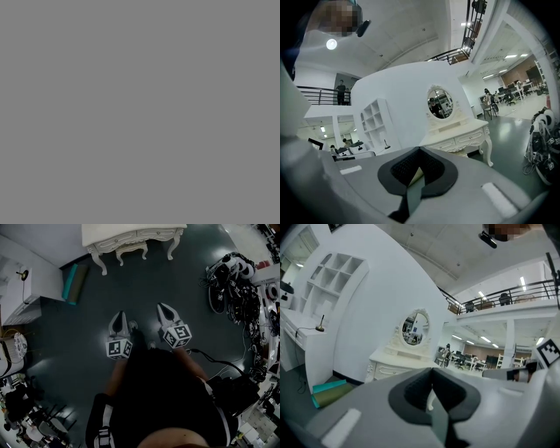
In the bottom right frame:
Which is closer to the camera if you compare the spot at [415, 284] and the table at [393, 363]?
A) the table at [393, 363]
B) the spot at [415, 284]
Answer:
A) the table at [393, 363]
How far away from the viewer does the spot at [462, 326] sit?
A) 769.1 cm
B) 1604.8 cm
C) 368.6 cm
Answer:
C) 368.6 cm
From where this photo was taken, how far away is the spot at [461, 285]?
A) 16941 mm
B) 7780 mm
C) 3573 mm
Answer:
C) 3573 mm
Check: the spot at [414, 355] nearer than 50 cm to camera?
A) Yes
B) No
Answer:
B) No
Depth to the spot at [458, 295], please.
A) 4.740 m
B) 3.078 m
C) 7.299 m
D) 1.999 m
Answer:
A) 4.740 m
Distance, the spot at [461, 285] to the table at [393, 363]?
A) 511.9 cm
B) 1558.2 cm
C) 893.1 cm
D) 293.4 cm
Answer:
A) 511.9 cm
